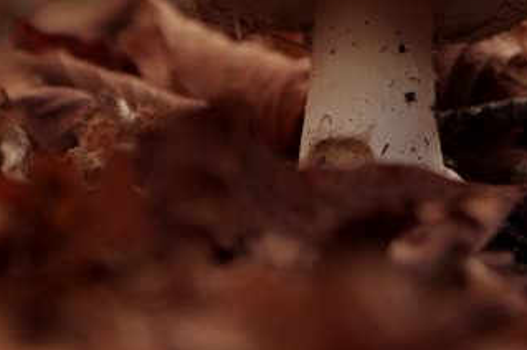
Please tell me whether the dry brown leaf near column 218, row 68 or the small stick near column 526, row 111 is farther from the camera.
Farther: the dry brown leaf
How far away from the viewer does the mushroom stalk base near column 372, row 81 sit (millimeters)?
Its depth is about 313 millimeters.
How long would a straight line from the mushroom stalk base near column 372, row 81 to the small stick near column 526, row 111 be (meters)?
That's roughly 0.036 meters.
